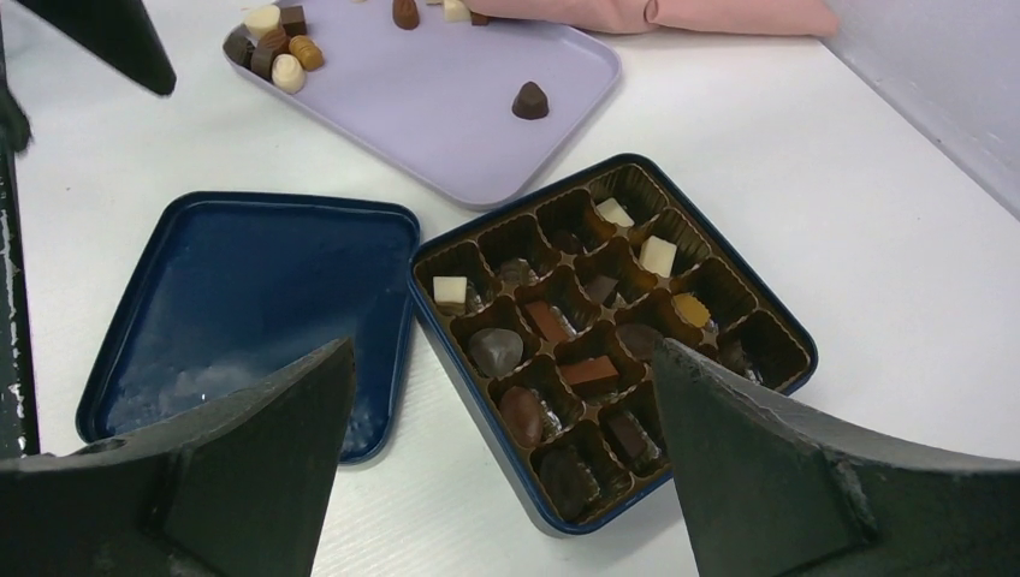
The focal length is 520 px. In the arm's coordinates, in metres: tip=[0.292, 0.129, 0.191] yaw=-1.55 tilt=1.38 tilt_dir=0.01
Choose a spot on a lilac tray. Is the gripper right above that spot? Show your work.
Lilac tray: at (413, 90)
Spot straight below the gripper: (485, 461)
Gap right in the picture ≈ -0.069 m
Gap up in the picture ≈ 0.306 m
Picture right, in the arm's axes = (cos(yaw), sin(yaw)) = (cos(-1.55), sin(-1.55)) = (0.021, -1.000)
Picture up, in the arm's axes = (-sin(yaw), cos(yaw)) = (1.000, 0.021)
Move = gap right × picture right + gap up × picture up = -0.069 × (0.021, -1.000) + 0.306 × (1.000, 0.021) = (0.305, 0.075) m
New position = tip + move = (0.292, 0.129) + (0.305, 0.075) = (0.597, 0.204) m
Distance to move = √(0.305² + 0.075²) = 0.314 m
Lined up (within 0.02 m)? 0.314 ≥ 0.02, so no
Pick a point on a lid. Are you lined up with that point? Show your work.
Lid: at (271, 275)
Spot straight below the gripper: (485, 461)
Gap right in the picture ≈ -0.151 m
Gap up in the picture ≈ 0.123 m
Picture right, in the arm's axes = (cos(yaw), sin(yaw)) = (cos(-1.55), sin(-1.55)) = (0.021, -1.000)
Picture up, in the arm's axes = (-sin(yaw), cos(yaw)) = (1.000, 0.021)
Move = gap right × picture right + gap up × picture up = -0.151 × (0.021, -1.000) + 0.123 × (1.000, 0.021) = (0.120, 0.154) m
New position = tip + move = (0.292, 0.129) + (0.120, 0.154) = (0.412, 0.283) m
Distance to move = √(0.120² + 0.154²) = 0.195 m
Lined up (within 0.02 m)? 0.195 ≥ 0.02, so no
